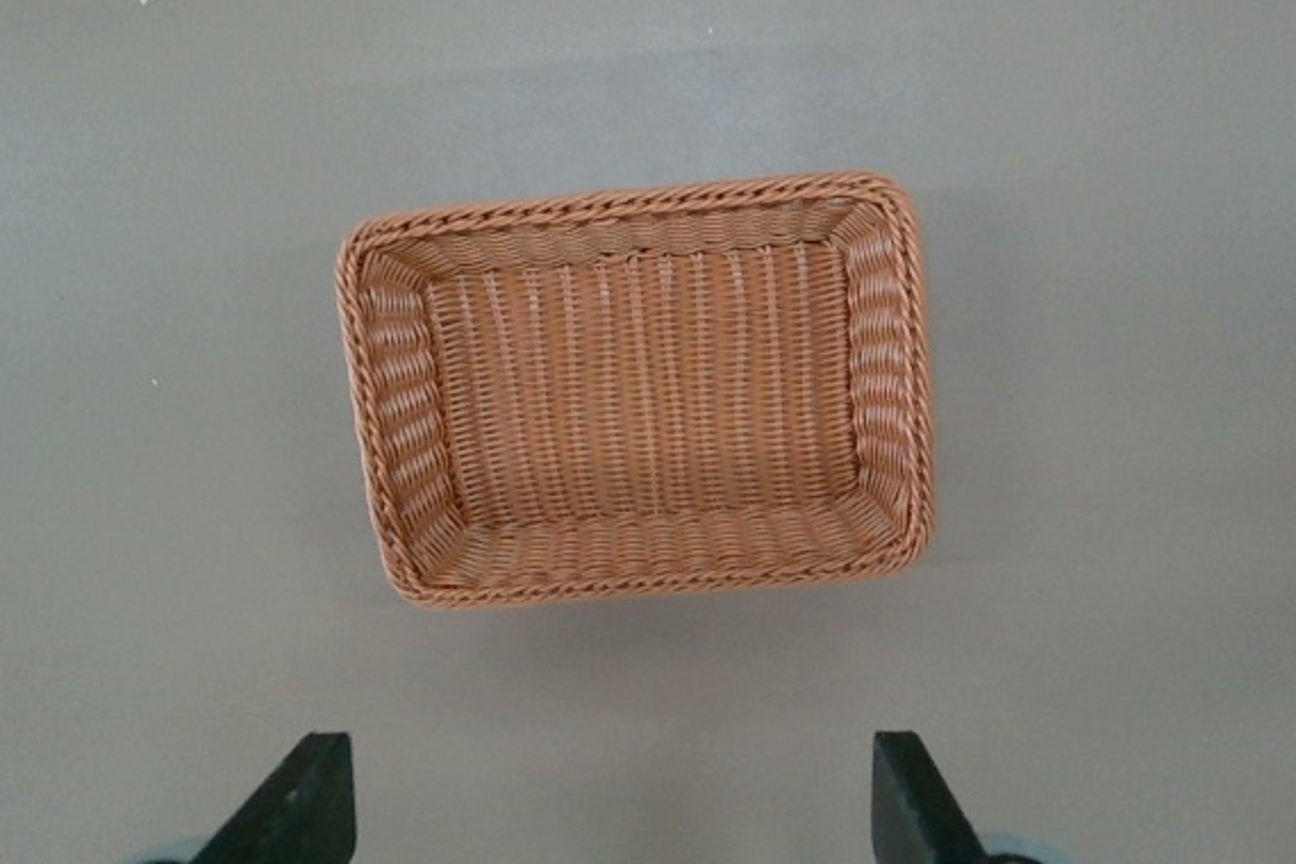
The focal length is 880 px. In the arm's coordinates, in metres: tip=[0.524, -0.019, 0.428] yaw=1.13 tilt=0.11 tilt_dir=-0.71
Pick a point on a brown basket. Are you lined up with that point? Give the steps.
Brown basket: pixel (646, 387)
Where the gripper would land: (674, 387)
Gap right in the image ~ -0.018 m
Gap up in the image ~ 0.000 m
Image right, in the arm's axes = (cos(yaw), sin(yaw)) = (cos(1.13), sin(1.13)) = (0.427, 0.904)
Image up, in the arm's axes = (-sin(yaw), cos(yaw)) = (-0.904, 0.427)
Move = gap right * image right + gap up * image up = -0.018 * (0.427, 0.904) + 0.000 * (-0.904, 0.427) = (-0.008, -0.016) m
Target = tip + move = (0.524, -0.019) + (-0.008, -0.016) = (0.516, -0.035) m
Distance to move = sqrt((-0.008)**2 + (-0.016)**2) = 0.018 m
Lined up (within 0.02 m)? 0.018 < 0.02, so yes
